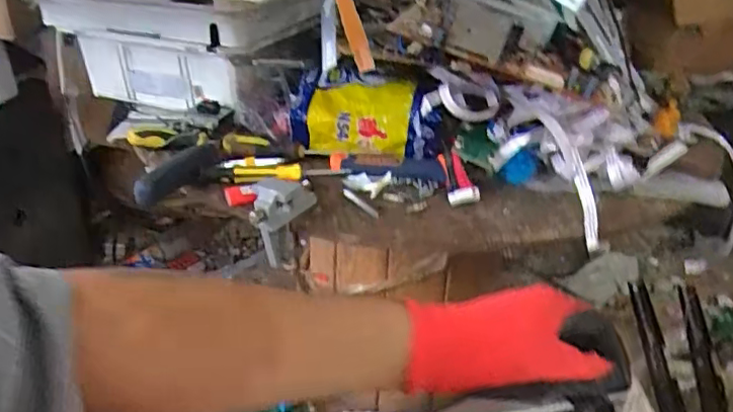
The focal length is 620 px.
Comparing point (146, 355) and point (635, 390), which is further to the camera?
point (635, 390)

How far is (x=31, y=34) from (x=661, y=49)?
125.9cm

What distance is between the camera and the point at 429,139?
24.54 inches

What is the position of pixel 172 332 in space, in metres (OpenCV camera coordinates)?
(-0.108, 0.071, 0.347)

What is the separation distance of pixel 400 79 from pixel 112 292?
0.385m

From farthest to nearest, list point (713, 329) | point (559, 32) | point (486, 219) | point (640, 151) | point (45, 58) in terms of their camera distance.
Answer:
point (713, 329)
point (45, 58)
point (559, 32)
point (640, 151)
point (486, 219)

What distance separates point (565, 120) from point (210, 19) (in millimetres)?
372

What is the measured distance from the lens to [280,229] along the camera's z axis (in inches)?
21.35

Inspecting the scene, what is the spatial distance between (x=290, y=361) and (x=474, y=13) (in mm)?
328

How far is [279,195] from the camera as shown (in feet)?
1.711

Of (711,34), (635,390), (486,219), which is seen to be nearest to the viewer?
(486,219)

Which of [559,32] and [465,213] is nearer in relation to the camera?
[465,213]

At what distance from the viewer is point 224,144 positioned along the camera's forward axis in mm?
637

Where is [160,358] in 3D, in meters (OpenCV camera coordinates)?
(-0.116, 0.086, 0.350)

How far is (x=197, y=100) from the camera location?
0.715 meters

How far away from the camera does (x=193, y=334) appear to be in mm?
348

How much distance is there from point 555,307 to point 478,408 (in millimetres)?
619

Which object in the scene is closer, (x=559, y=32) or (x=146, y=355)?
(x=146, y=355)

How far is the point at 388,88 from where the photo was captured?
0.640 m

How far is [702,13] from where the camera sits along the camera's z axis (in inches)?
53.18

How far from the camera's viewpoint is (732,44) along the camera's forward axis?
1392 mm

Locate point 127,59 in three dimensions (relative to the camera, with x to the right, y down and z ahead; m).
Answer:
(-0.284, -0.174, 0.737)

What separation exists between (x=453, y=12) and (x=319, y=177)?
20.0 cm
